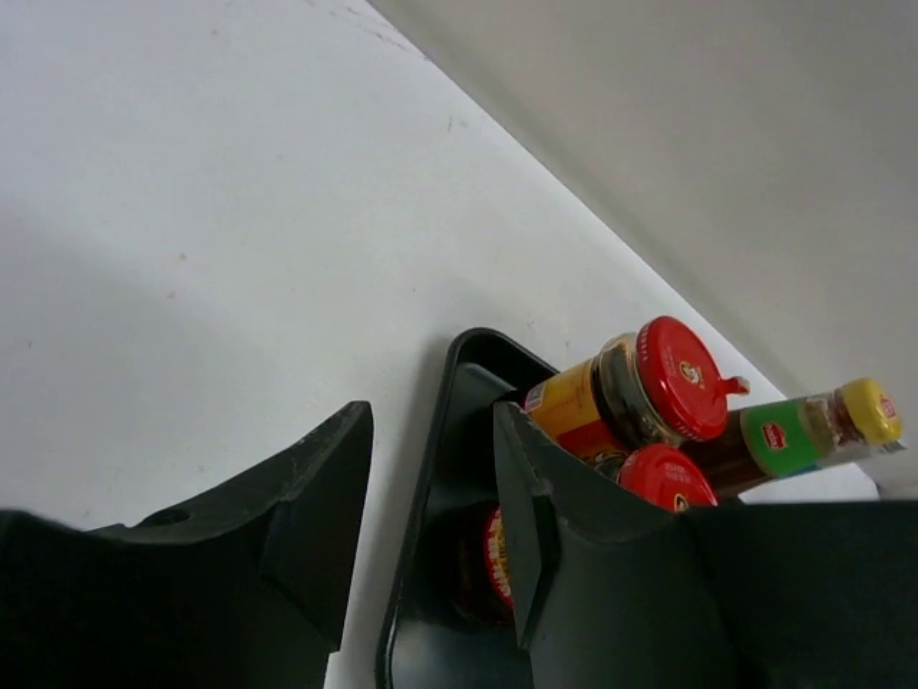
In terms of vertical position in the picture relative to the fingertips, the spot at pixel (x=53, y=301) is further up.
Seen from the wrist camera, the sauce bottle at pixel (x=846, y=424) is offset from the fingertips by 20.5 centimetres right.
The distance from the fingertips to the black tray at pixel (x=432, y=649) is 18.7 centimetres.
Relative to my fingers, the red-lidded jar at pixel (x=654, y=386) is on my right.
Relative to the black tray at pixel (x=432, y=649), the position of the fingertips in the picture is higher.
